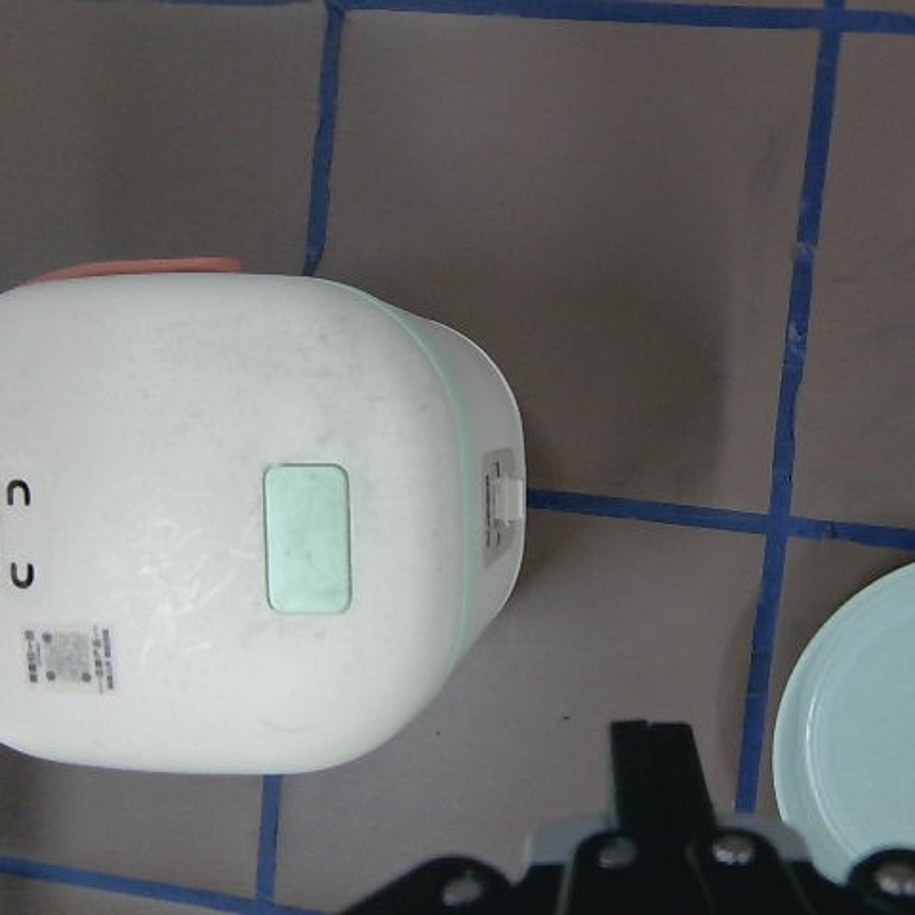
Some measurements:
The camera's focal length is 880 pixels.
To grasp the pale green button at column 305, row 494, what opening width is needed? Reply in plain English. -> The physical width of the pale green button at column 305, row 494 comes out to 0.025 m.
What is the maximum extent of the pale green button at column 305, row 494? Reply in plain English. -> A ruler laid along the pale green button at column 305, row 494 would read about 0.044 m.
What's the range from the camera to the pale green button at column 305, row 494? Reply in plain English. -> The z-distance from the camera to the pale green button at column 305, row 494 is 0.261 m.
